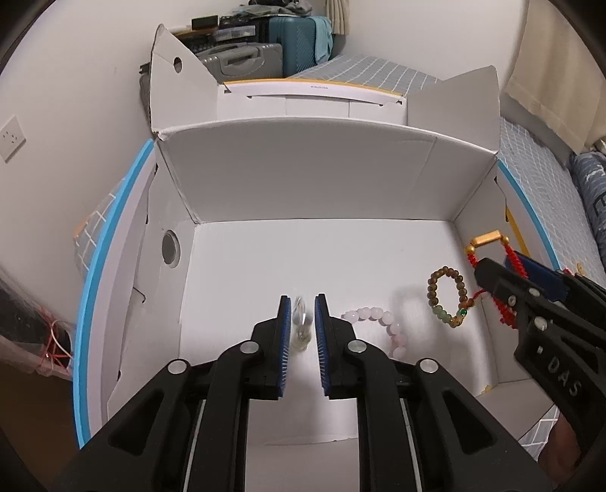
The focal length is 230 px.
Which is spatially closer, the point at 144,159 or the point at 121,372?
the point at 121,372

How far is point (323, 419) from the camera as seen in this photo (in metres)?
0.153

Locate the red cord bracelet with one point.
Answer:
(488, 246)

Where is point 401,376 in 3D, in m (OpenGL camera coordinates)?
(0.034, -0.043, -0.064)

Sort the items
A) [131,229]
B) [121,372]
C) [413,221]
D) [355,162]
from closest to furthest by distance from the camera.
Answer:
[121,372], [131,229], [355,162], [413,221]

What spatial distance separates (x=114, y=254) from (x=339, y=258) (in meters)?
0.194

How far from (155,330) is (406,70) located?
124.7 cm

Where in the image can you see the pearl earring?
(300,322)

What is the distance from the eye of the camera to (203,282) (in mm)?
210

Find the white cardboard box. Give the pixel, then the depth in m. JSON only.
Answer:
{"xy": [311, 181], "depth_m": 0.207}

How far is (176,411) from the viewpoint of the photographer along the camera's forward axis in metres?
0.045

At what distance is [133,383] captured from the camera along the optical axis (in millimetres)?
101

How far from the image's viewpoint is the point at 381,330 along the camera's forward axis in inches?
7.53

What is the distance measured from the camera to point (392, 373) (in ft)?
0.199

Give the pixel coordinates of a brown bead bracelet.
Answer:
[447, 298]

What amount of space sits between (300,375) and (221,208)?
0.577ft

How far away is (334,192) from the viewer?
8.69 inches

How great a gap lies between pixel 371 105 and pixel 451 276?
0.318m

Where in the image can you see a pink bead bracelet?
[378, 322]

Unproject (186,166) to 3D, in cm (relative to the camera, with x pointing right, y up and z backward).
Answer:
(-9.9, 7.1, -17.5)

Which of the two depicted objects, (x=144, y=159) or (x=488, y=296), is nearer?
(x=144, y=159)

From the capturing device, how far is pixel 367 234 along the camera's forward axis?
0.809 feet
